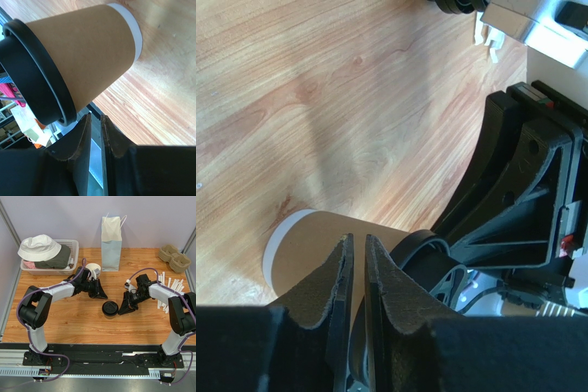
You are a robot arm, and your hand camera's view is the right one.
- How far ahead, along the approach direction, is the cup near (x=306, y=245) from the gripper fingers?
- about 2.7cm
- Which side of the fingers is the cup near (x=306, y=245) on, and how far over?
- left 3.0cm
